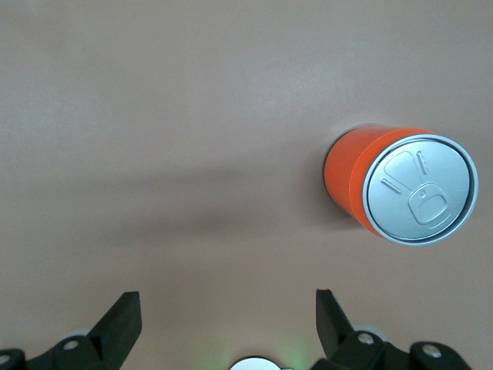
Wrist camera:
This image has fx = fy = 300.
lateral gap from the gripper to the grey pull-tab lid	0.259 meters right.
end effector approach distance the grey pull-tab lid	0.263 meters.
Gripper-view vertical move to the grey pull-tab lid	Up.
